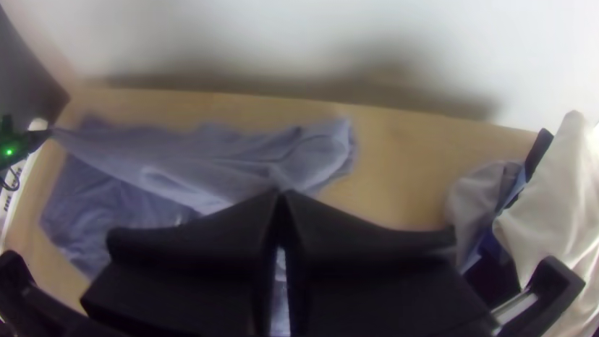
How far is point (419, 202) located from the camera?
0.252 m

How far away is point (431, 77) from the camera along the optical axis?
0.384 m

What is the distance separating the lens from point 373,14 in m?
0.308

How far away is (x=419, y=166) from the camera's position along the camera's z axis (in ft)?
0.885

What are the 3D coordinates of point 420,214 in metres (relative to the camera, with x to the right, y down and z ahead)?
(0.132, 0.054, 0.246)

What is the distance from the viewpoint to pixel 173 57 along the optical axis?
19.35 inches

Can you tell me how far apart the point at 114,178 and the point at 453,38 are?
1.912 ft

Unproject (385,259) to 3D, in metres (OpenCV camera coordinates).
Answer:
(0.015, 0.017, 0.041)

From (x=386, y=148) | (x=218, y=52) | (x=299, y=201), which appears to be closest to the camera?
(x=299, y=201)

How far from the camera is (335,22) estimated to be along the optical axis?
0.339 meters

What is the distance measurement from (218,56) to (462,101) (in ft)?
1.701

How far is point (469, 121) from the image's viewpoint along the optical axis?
28.0 centimetres

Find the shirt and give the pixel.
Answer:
[189,171]

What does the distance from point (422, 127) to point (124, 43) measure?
2.293 feet

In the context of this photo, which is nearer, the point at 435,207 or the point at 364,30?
the point at 435,207

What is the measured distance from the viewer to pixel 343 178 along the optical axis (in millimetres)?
279

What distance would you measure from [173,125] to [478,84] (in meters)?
0.550

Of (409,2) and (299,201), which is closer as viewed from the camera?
(299,201)
